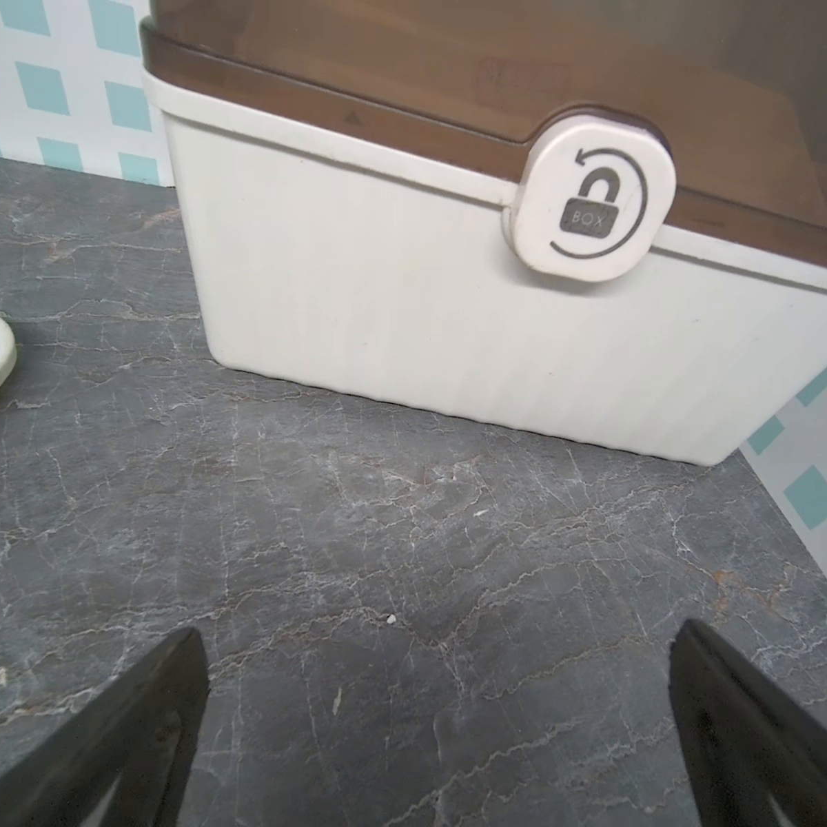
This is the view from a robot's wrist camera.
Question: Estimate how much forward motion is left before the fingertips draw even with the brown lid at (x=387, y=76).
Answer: Roughly 12.7 cm ahead of the tips.

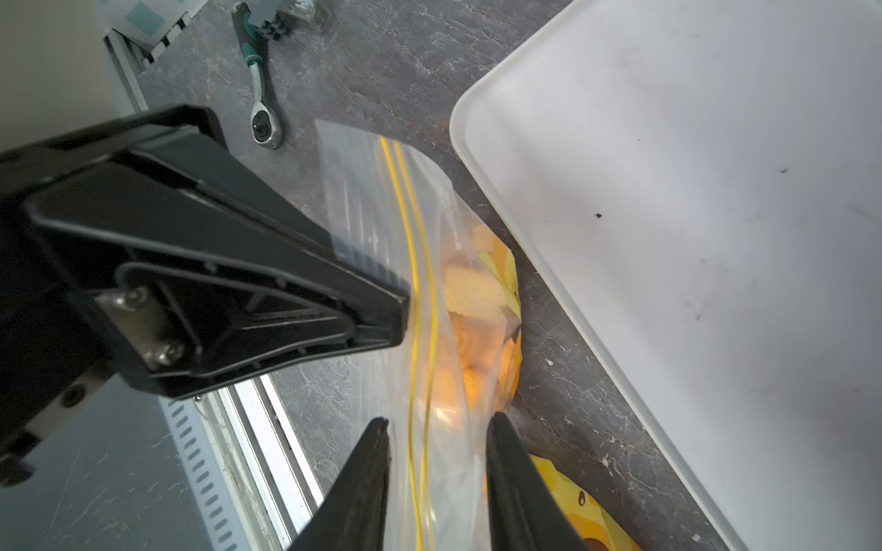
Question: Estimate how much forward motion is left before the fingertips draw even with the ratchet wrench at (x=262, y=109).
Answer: Roughly 26.9 cm ahead of the tips.

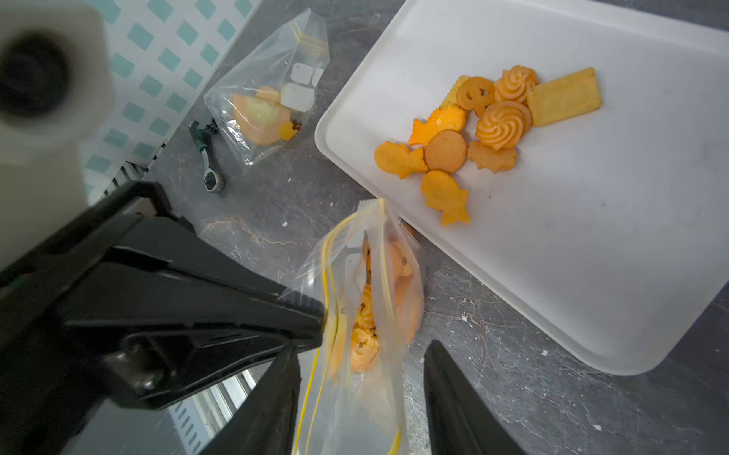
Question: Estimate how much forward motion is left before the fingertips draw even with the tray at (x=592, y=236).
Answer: Roughly 13.0 cm ahead of the tips.

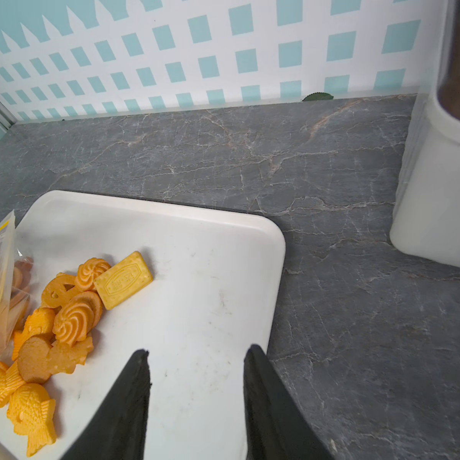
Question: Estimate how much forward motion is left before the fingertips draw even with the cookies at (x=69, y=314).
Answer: Roughly 12.9 cm ahead of the tips.

